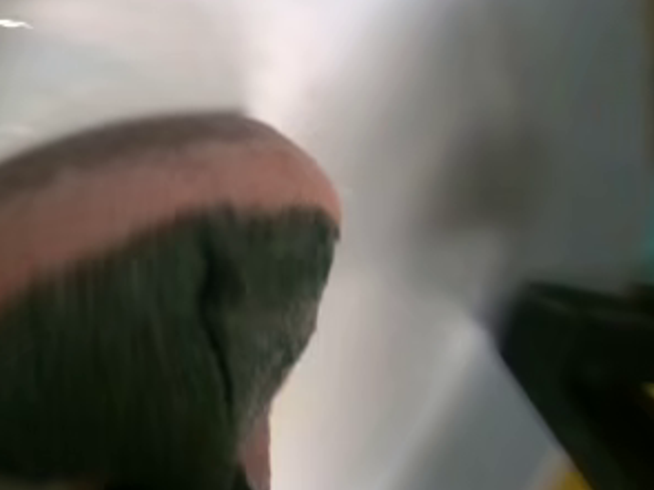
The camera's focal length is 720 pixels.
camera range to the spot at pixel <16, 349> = 3 inches
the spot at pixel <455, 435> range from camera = 6 inches
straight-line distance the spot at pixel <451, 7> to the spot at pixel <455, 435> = 3 inches
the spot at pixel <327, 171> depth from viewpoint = 4 inches
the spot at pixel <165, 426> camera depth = 4 inches
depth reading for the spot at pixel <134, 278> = 4 inches
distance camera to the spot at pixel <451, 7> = 4 inches
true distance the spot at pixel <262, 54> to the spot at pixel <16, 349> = 2 inches
